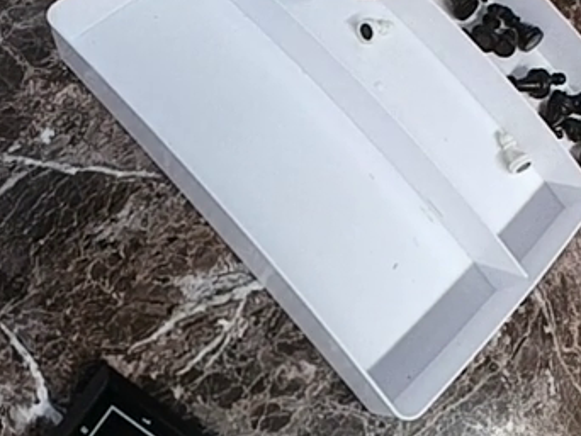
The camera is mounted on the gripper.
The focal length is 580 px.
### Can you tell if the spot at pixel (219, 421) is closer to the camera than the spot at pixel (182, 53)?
yes

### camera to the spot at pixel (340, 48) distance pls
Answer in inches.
I'd estimate 13.1 inches.

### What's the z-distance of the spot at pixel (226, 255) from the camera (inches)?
Roughly 11.2 inches from the viewpoint.

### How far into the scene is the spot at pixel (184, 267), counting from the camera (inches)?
Roughly 10.9 inches from the viewpoint.

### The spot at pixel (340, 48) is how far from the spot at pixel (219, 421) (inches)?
They're about 8.5 inches apart.

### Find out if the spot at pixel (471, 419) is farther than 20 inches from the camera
no

